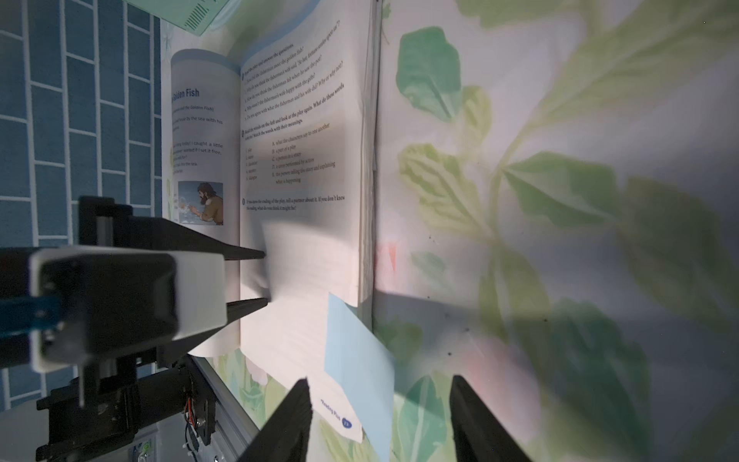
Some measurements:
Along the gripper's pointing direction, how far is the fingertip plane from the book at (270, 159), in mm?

153 mm from the fingertips.

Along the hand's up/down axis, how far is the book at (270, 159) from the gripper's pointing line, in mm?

45 mm up.

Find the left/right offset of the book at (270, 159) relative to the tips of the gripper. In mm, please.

About 83 mm left.

